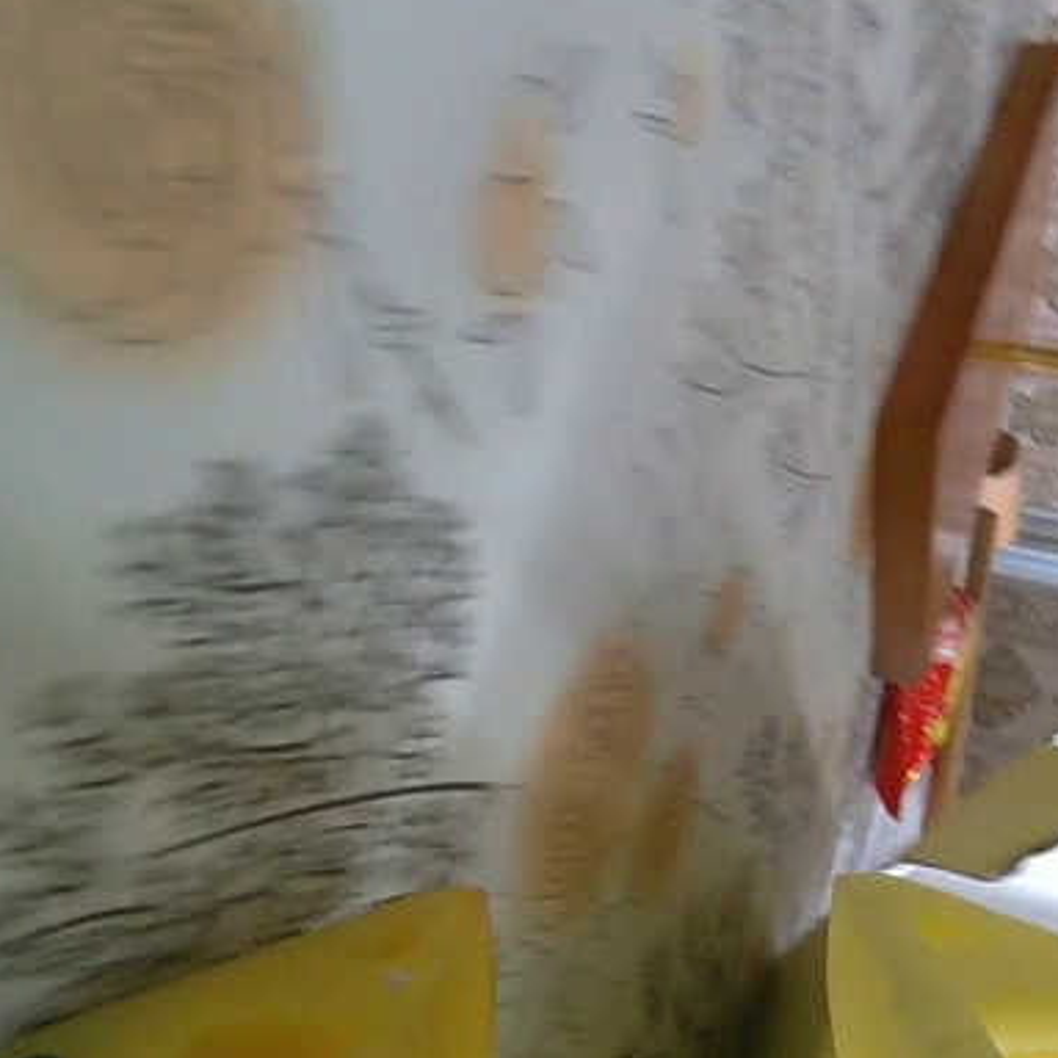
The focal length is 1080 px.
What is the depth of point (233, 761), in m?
0.080
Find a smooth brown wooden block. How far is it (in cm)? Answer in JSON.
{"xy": [943, 412], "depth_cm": 27.9}
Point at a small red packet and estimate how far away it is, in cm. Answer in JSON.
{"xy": [918, 711], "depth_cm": 39.3}
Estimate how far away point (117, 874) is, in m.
0.072
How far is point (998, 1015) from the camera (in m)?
0.071
